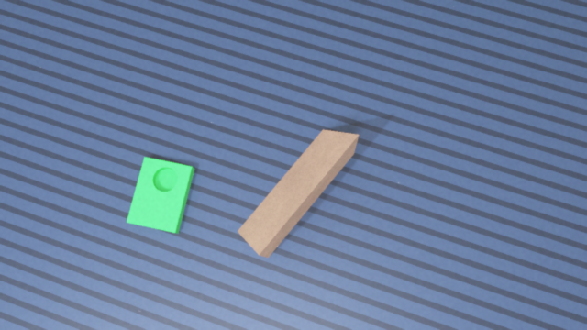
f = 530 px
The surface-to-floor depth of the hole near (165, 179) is 8 millimeters.
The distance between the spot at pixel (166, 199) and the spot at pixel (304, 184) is 144 millimeters.
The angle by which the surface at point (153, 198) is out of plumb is 90 degrees.
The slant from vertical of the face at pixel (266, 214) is 28 degrees.
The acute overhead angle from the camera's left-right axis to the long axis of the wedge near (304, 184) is 50 degrees.
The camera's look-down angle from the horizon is 78 degrees.
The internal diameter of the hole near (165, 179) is 25 millimeters.
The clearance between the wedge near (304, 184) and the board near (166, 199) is 57 millimeters.
